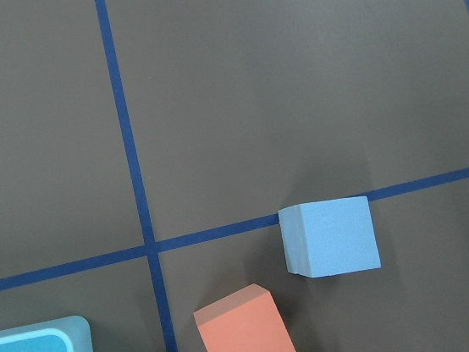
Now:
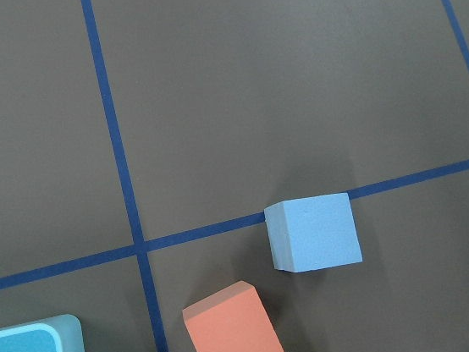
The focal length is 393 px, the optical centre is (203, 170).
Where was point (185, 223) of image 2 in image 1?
[197, 224]
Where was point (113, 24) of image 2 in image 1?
[125, 17]
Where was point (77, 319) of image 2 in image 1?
[86, 321]
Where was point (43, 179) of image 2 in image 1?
[52, 177]
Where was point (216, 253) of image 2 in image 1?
[228, 255]
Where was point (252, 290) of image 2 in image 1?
[267, 295]
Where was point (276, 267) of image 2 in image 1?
[290, 271]
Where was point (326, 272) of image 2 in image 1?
[341, 276]
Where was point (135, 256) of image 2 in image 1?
[145, 257]
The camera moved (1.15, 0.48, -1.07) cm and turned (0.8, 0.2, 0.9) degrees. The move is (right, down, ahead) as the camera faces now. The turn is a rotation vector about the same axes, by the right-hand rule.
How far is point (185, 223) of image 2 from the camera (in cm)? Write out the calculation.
Match in image 1: (197, 224)
Lens distortion: small
Without the rotation = (197, 224) rotated by (-0.8, -0.2, -0.9) degrees = (197, 230)
Shift in x = 197 - 185 = 12 px
Pixels from centre = 197 - 203 = -6 px
Depth = (focal length * move right - pixels from centre * move ahead) / shift = (393 * 1.15 - (-6) * (-1.07)) / 12 = (451.95 - 6.42) / 12 = 445.53 / 12 = 37.1 cm
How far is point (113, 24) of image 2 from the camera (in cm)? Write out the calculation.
Match in image 1: (125, 17)
Lens distortion: small
Without the rotation = (125, 17) rotated by (-0.8, -0.2, -0.9) degrees = (122, 24)
Shift in x = 122 - 113 = 9 px, too small to triangulate
Estimated depth: about 40.9 cm
